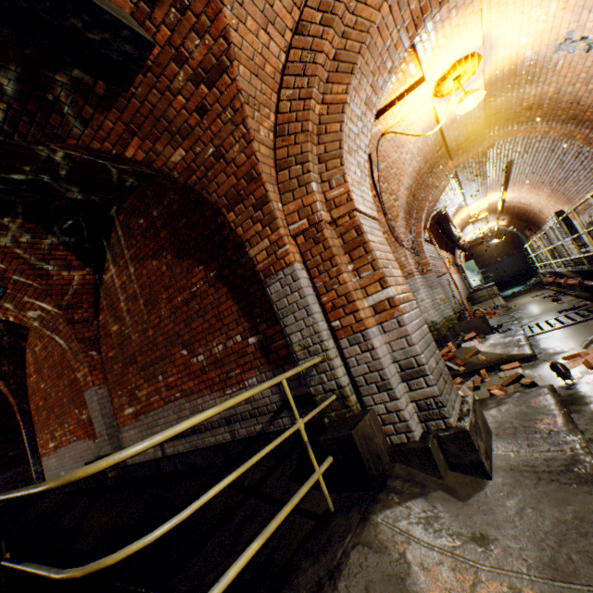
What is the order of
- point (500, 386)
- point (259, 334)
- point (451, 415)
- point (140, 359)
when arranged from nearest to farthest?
point (451, 415), point (259, 334), point (500, 386), point (140, 359)

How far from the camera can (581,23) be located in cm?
410

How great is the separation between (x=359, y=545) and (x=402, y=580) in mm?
264

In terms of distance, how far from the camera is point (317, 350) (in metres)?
2.89

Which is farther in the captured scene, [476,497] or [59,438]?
[59,438]

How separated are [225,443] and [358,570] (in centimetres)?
261

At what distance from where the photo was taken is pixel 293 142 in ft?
9.71

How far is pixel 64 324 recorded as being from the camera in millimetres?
5500

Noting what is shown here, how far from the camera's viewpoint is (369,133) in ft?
11.0

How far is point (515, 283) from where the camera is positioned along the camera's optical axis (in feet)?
82.6

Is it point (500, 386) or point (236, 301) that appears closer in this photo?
point (236, 301)

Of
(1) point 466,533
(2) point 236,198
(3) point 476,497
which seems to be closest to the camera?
(1) point 466,533

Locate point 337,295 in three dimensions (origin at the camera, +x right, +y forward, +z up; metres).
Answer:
(0.39, 2.83, 0.01)

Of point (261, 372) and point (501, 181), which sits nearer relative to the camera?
point (261, 372)

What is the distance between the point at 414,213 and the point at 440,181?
1.05 meters

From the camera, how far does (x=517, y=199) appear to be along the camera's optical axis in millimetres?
13750

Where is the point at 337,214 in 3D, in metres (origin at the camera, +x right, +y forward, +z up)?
(0.40, 2.90, 0.80)

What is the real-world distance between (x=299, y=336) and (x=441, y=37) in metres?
4.38

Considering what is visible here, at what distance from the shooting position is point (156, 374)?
4.76 meters

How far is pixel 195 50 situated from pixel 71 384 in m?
7.07

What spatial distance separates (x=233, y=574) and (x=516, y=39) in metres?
7.06

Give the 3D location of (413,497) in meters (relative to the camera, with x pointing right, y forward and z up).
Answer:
(0.84, 2.13, -1.44)

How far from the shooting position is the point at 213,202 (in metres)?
3.29
